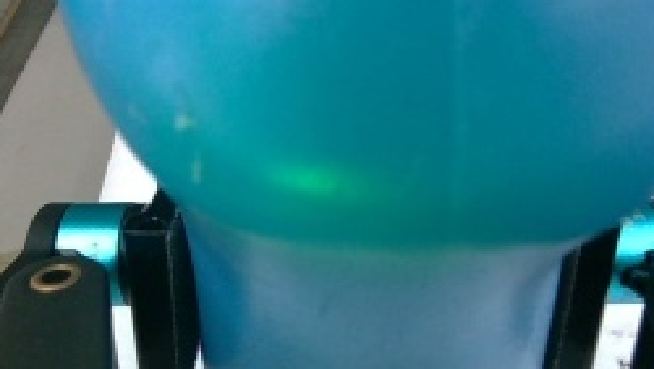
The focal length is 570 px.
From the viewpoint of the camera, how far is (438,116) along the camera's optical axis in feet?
0.150

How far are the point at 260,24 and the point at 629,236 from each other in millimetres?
67

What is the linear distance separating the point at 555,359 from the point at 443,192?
53 millimetres

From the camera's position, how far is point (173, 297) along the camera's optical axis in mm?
81

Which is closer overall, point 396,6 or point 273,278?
point 396,6

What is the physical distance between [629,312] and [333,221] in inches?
9.08

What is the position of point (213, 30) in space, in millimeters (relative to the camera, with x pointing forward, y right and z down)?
(43, -9, -12)

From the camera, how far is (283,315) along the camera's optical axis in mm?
66

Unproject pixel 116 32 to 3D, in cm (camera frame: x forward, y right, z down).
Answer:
(4.7, -1.8, -1.3)

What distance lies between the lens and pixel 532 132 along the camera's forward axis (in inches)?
1.85

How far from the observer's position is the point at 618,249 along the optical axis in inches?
3.28

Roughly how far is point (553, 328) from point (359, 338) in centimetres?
3.6

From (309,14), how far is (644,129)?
30 millimetres

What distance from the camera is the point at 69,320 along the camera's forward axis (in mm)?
60

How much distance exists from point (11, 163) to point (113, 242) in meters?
1.292

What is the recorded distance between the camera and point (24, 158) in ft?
3.921

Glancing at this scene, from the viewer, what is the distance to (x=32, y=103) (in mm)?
1302

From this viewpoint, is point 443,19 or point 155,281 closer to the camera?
point 443,19

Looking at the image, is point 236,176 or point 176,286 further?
point 176,286

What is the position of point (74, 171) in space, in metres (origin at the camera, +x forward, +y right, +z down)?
(1.167, -0.534, -0.027)

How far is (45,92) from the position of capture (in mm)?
1321
